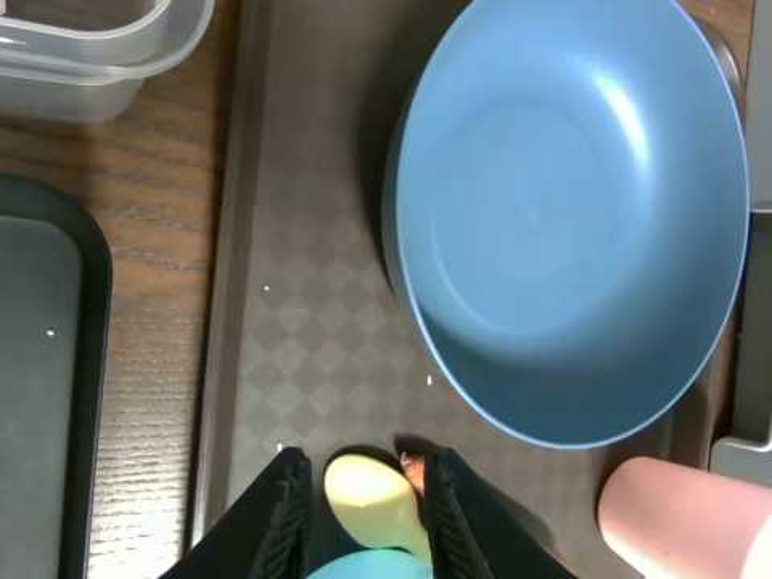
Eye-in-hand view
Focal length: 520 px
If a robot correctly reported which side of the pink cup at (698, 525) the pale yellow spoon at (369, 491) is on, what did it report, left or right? left
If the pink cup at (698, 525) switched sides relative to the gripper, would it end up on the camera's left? yes
